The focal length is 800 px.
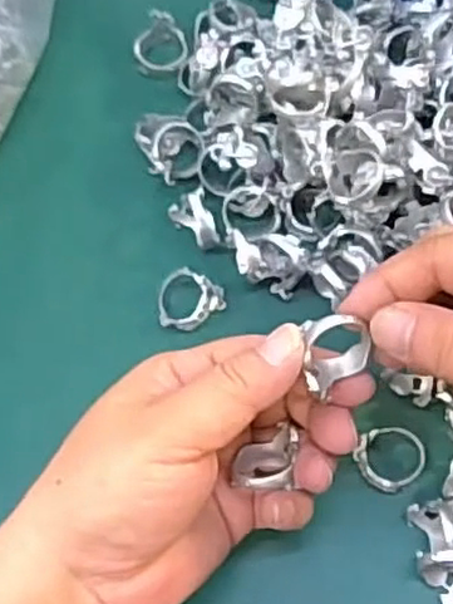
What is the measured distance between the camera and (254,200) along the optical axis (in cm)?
36.9

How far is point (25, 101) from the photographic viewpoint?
0.421m

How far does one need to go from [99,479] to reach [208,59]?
223 mm

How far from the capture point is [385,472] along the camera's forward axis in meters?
0.318

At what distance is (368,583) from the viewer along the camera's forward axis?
0.298 metres

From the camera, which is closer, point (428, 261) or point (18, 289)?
point (428, 261)

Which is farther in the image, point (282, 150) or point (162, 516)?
point (282, 150)

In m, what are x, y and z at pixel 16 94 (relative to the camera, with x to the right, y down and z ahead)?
(-0.100, -0.099, 0.417)

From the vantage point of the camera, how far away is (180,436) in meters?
0.242

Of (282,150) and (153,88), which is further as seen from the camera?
(153,88)

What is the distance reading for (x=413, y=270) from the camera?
0.806 feet

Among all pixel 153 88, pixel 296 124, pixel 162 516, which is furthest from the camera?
pixel 153 88

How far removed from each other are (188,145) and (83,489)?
0.200 metres

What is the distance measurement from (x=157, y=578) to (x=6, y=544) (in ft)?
0.155

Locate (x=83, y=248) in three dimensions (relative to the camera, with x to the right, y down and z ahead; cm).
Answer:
(-6.5, -2.4, 38.6)

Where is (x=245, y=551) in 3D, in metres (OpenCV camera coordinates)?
(0.007, 0.098, 0.309)

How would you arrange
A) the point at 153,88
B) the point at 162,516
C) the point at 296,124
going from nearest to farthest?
the point at 162,516 → the point at 296,124 → the point at 153,88

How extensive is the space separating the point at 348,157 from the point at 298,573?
17.0 cm

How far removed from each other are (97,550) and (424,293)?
127 millimetres

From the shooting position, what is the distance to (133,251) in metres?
0.380

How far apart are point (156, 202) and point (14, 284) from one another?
75 millimetres

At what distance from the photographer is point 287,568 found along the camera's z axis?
30.5cm

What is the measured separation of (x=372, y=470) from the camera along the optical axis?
0.311 m
